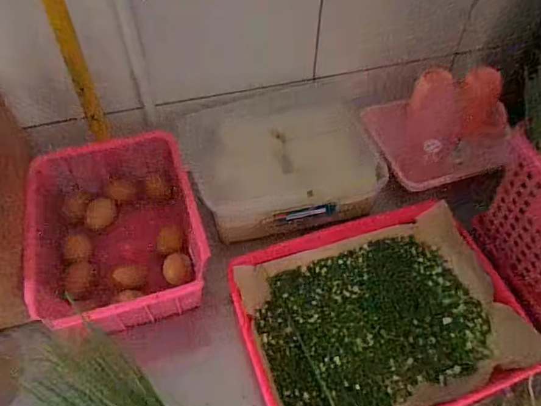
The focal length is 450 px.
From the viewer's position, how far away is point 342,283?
671mm

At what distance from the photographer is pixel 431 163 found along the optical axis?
0.75 meters

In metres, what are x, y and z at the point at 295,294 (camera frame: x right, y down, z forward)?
(0.036, 0.133, 0.657)

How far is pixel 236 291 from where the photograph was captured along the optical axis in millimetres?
631

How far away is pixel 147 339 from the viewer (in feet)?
1.98

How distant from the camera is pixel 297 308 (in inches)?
25.42

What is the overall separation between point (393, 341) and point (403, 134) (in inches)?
14.63

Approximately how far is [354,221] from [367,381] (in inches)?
9.73

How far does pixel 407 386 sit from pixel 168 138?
50.3 centimetres

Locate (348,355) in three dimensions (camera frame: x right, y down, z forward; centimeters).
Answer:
(10.5, 20.6, 60.9)

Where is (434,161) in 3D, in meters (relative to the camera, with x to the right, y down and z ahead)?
(0.269, -0.068, 0.743)

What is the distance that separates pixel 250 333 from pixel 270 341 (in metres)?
0.03

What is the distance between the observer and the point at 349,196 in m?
0.73

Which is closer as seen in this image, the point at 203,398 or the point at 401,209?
the point at 203,398

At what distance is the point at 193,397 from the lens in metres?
0.58

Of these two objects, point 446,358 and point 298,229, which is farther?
point 298,229

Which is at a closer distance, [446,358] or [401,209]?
[446,358]

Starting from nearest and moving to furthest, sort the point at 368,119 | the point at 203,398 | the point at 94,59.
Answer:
the point at 203,398, the point at 94,59, the point at 368,119

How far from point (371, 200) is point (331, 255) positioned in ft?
0.37

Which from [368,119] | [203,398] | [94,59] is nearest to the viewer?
[203,398]

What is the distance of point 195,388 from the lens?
59.0 cm

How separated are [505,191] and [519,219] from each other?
0.143ft

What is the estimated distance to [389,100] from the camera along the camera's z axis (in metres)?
0.81
